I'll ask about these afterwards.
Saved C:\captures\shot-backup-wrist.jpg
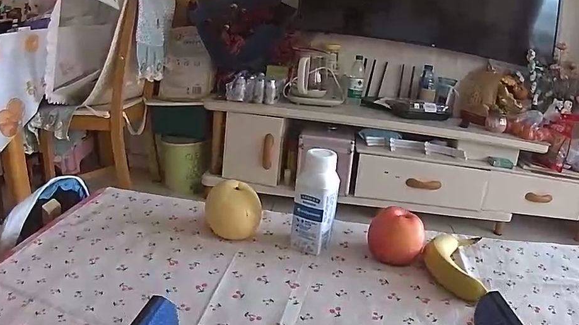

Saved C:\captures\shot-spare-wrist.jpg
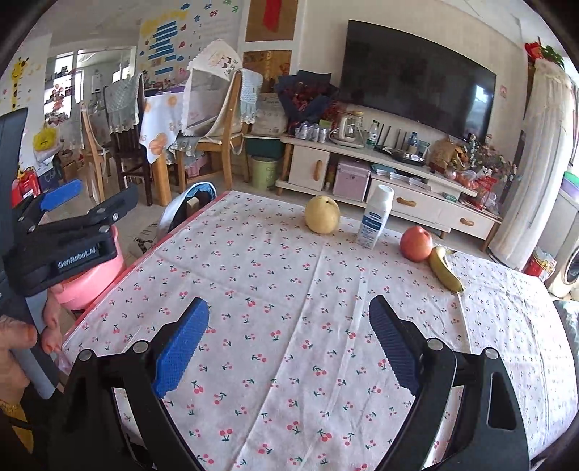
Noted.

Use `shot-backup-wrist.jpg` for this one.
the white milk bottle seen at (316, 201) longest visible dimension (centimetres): 14.2
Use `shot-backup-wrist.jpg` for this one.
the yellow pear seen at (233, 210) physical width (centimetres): 8.0
